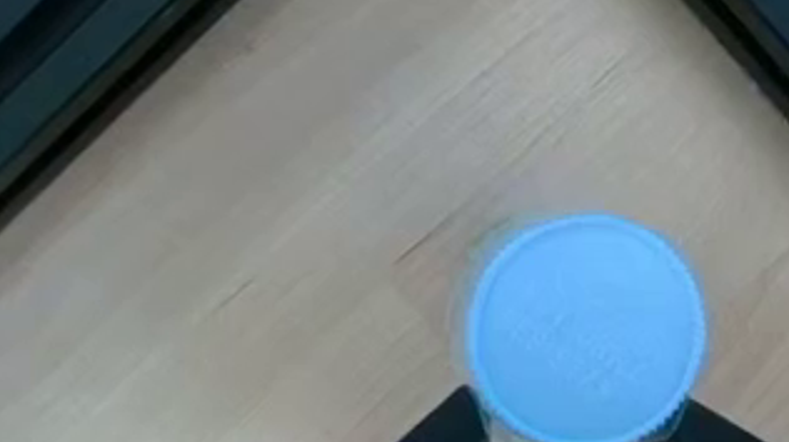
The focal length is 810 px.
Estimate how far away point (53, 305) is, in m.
0.141
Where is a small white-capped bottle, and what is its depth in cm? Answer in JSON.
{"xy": [580, 333], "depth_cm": 8.4}
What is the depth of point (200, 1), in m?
0.131
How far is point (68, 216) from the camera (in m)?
0.139
